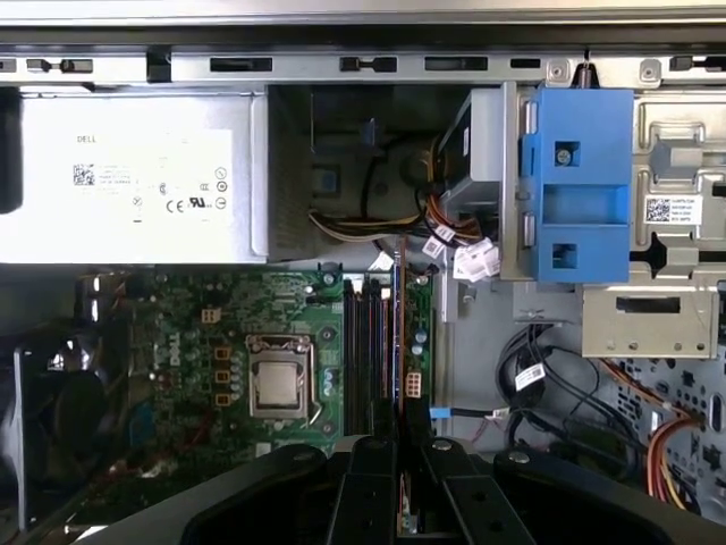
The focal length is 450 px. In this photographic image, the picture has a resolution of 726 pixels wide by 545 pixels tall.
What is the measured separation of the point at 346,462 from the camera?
11.3cm

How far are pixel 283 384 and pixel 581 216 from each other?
247mm

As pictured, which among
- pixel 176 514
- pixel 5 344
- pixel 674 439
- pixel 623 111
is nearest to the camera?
pixel 176 514

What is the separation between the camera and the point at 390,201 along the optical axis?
353 millimetres

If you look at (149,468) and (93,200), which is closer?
(93,200)

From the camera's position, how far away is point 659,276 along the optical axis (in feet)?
0.652

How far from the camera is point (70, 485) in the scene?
25.0 cm

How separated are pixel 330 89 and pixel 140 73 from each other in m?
0.083

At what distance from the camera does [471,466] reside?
10.5 centimetres

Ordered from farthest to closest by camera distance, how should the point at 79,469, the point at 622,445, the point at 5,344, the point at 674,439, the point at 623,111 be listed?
the point at 622,445 > the point at 674,439 > the point at 79,469 > the point at 5,344 > the point at 623,111

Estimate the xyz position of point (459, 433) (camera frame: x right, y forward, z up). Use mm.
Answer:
(79, 367, -128)

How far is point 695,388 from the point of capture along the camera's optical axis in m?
0.268

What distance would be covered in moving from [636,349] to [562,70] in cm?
12.7

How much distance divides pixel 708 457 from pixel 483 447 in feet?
0.504

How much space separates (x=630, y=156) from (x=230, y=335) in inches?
11.40

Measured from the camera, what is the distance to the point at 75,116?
20.4cm

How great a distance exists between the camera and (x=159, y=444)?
36.0 centimetres

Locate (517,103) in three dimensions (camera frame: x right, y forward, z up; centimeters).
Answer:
(6.7, 19.5, 7.6)

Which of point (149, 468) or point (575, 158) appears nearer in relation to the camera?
point (575, 158)

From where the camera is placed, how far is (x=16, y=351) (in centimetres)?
21.1

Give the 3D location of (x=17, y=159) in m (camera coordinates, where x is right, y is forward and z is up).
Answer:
(-0.161, 0.206, 0.055)

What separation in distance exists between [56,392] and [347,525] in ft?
0.752

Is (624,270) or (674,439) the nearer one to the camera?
(624,270)
